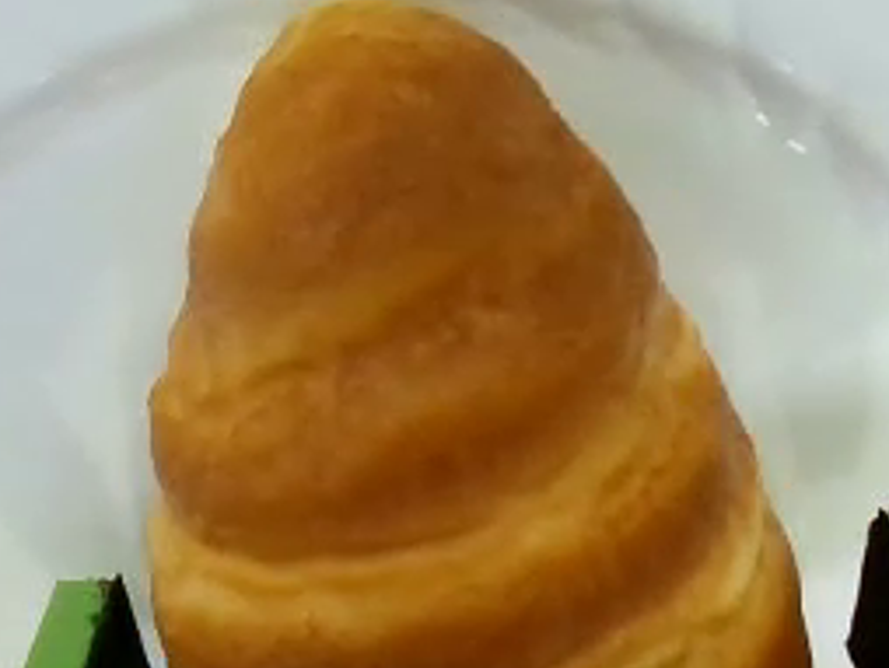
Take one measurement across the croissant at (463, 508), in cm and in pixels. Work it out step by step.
Actual size ≈ 6.0 cm
Edges: (150, 553), (756, 466)
Size in the image = √((756 - 150)² + (553 - 466)²) = 612 px
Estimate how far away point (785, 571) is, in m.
0.122
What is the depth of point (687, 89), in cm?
12.0
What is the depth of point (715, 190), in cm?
12.6
